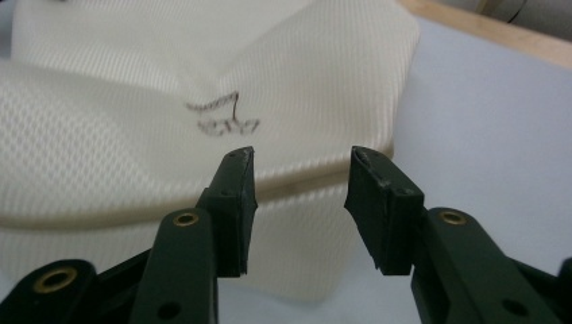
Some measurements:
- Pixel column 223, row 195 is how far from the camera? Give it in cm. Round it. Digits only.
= 8
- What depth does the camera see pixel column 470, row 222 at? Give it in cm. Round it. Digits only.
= 7
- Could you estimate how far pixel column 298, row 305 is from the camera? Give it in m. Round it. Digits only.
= 0.18
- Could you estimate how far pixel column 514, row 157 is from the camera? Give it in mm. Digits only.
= 226
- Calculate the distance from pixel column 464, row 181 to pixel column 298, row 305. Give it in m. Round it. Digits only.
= 0.15
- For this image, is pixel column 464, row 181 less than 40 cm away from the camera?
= Yep
